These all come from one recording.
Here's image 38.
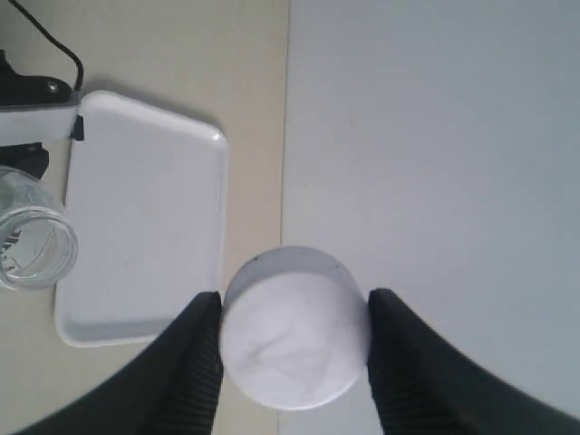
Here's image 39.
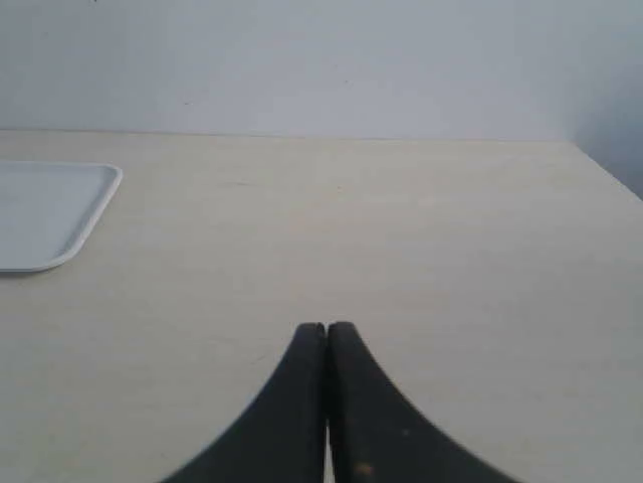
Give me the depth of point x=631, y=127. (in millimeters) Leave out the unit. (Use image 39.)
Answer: 710
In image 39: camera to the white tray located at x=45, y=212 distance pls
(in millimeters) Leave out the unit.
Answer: 493
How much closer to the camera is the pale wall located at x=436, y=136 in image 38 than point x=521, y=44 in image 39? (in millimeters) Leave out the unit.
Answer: 123
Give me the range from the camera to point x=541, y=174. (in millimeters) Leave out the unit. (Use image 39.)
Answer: 629
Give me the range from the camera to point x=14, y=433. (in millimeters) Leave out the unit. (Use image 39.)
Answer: 293
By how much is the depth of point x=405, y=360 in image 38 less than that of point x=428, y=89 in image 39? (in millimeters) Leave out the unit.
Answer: 575
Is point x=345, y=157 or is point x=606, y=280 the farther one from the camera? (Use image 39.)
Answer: point x=345, y=157
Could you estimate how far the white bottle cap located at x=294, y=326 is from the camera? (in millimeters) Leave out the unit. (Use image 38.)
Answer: 103
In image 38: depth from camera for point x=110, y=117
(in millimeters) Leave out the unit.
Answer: 483
